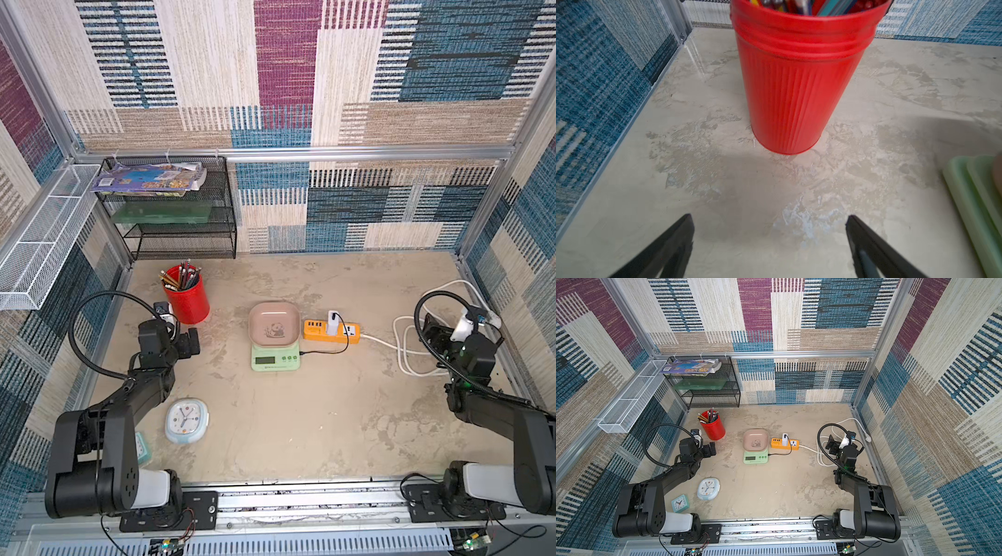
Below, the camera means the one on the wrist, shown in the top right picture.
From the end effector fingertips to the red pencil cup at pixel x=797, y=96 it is 3.4 inches.
